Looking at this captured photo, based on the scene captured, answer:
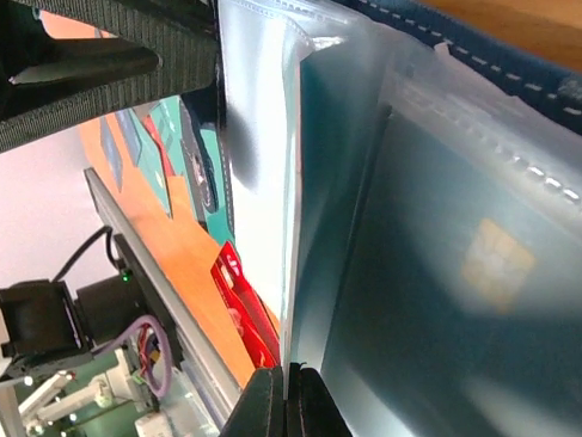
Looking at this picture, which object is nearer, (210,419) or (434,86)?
(434,86)

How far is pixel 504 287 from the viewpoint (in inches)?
2.81

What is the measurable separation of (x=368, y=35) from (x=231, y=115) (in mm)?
61

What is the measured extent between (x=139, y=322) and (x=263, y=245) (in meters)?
0.357

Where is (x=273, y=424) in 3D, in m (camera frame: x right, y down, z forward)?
(-0.003, 0.031, 0.071)

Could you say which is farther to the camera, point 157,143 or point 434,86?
point 157,143

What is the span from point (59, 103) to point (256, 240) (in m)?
0.067

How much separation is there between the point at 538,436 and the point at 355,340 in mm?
49

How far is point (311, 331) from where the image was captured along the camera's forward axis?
12.9 cm

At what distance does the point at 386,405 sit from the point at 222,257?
118mm

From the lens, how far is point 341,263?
11.1cm

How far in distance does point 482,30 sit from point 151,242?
0.367 m

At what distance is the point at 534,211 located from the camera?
0.203 feet

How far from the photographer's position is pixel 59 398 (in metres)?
1.338

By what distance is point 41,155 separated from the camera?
0.687 metres

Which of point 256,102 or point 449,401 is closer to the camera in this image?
point 449,401

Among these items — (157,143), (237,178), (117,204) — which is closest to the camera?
(237,178)

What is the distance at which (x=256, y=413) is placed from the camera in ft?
0.235

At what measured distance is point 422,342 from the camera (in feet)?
0.312

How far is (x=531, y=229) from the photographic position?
64mm

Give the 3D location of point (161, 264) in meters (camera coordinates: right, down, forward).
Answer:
(-0.106, 0.038, 0.382)

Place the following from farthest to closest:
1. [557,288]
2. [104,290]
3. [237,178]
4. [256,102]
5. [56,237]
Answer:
[56,237], [104,290], [237,178], [256,102], [557,288]

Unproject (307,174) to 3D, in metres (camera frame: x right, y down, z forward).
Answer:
(0.003, -0.009, 0.099)
